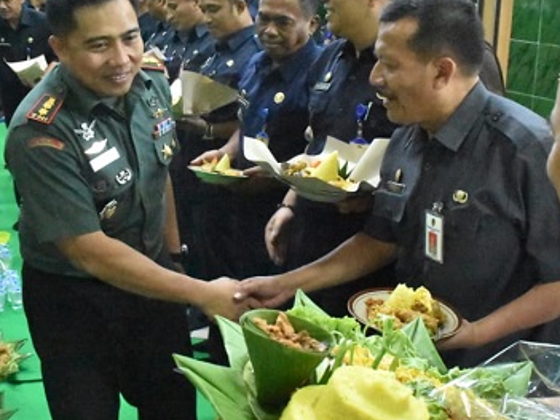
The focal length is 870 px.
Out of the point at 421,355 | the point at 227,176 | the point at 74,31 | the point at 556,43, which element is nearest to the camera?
the point at 421,355

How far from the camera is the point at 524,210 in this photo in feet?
6.56

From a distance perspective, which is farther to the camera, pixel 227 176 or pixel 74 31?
pixel 227 176

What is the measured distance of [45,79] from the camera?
2.13 m

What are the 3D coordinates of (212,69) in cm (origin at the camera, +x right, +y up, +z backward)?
(-33, 69, -427)

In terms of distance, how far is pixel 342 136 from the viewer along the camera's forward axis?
9.61 ft

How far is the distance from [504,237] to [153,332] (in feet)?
2.93

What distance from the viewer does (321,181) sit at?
7.86ft

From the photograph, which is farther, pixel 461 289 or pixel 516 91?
pixel 516 91

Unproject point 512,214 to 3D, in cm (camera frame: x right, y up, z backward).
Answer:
(52, -1, -200)

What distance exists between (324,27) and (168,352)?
21.0ft

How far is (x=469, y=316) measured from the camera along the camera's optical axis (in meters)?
2.10

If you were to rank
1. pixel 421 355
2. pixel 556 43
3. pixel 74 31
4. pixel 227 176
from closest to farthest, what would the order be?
pixel 421 355, pixel 74 31, pixel 227 176, pixel 556 43

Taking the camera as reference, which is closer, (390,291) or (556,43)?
(390,291)

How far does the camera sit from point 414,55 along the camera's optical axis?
2094mm

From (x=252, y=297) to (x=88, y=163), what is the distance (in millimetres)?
526

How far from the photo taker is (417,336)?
177cm

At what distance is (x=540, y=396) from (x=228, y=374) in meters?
0.53

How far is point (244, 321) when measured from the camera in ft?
4.89

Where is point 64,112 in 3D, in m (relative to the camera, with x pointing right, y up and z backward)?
(-0.51, 0.23, -2.04)

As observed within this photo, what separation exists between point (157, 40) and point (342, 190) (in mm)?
3369

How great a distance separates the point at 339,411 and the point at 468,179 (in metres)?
0.93

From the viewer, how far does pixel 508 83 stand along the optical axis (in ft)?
18.3
